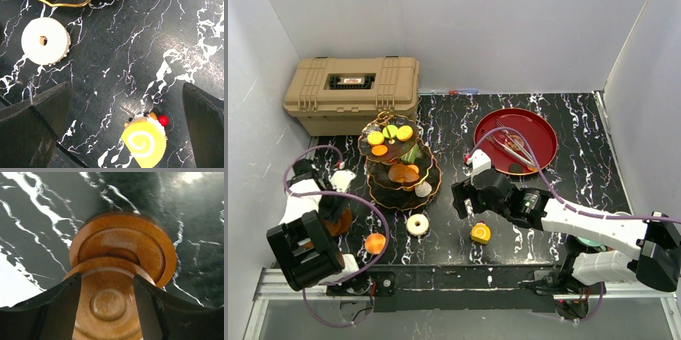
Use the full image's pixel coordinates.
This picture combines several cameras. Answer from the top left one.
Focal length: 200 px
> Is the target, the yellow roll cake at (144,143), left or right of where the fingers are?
The yellow roll cake at (144,143)? right.
